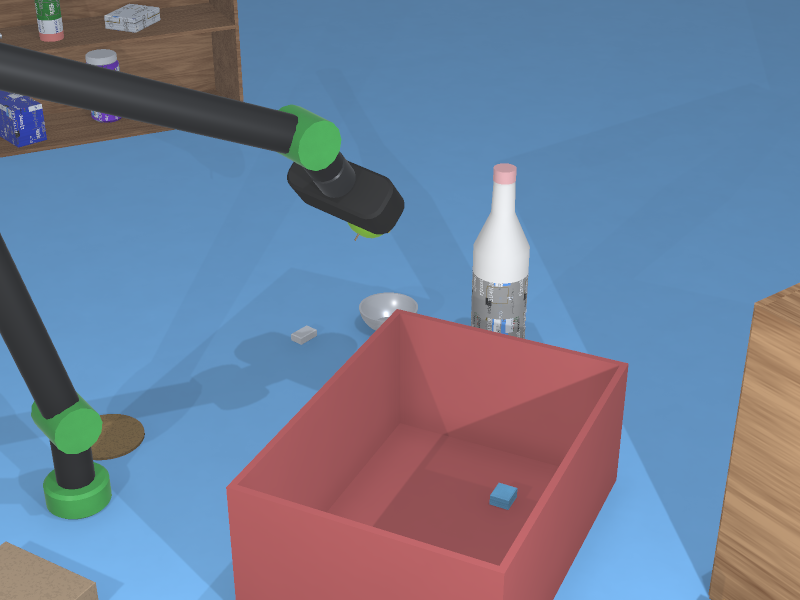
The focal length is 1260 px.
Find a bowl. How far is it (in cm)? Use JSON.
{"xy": [384, 306], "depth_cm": 190.1}
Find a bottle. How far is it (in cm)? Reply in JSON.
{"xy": [501, 263], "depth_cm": 166.9}
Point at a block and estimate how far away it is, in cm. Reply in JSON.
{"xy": [503, 496], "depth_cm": 149.7}
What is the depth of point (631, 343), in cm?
183.8
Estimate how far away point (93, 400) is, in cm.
170.9
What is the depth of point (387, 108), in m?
2.671
